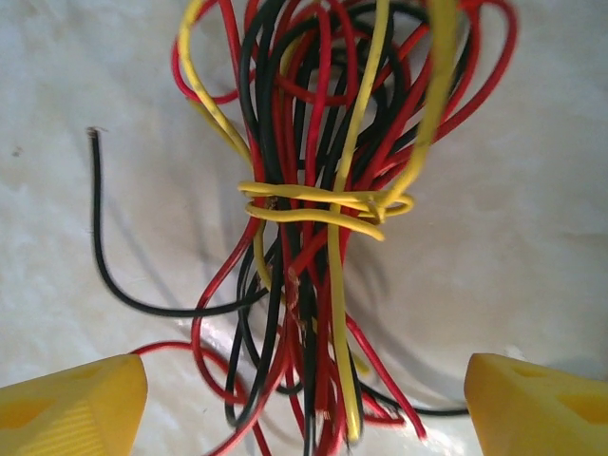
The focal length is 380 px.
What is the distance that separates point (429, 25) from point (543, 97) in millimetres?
46

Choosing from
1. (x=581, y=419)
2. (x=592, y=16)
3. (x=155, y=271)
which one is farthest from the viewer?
(x=155, y=271)

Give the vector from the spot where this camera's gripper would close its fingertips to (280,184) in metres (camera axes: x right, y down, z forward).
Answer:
(-0.007, -0.048, 0.008)

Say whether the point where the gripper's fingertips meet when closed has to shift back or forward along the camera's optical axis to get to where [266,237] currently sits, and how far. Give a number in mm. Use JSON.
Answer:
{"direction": "forward", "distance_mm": 53}

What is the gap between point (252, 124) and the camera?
10.9cm

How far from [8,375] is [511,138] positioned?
246 mm

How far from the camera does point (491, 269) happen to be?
130mm

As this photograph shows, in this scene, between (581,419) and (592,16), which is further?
(592,16)

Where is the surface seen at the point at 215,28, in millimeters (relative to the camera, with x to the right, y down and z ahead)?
(-37, -83, 152)

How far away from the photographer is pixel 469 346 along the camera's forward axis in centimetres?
13.2

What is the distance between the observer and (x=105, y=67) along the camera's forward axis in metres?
0.165

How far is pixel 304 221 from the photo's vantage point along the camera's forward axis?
0.344 ft

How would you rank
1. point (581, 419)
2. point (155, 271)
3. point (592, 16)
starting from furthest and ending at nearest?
point (155, 271), point (592, 16), point (581, 419)

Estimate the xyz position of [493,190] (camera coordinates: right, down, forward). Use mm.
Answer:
(66, -14, 129)

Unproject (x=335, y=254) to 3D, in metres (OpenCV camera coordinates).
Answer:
(0.008, 0.006, 0.100)

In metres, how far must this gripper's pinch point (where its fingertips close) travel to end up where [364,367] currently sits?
0.050

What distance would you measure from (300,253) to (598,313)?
102mm

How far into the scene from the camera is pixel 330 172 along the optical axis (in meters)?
0.113

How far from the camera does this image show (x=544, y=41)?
0.408ft

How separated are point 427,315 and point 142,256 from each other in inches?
4.72

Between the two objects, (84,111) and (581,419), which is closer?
(581,419)

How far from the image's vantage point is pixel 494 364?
0.272 ft

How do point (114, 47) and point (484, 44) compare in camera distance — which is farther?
point (114, 47)

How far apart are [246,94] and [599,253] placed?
12.4cm

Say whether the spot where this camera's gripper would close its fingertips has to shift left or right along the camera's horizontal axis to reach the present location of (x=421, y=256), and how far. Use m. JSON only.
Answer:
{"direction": "right", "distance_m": 0.042}

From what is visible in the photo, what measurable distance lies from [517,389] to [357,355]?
0.072 metres

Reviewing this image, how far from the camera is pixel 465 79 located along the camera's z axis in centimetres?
12.4
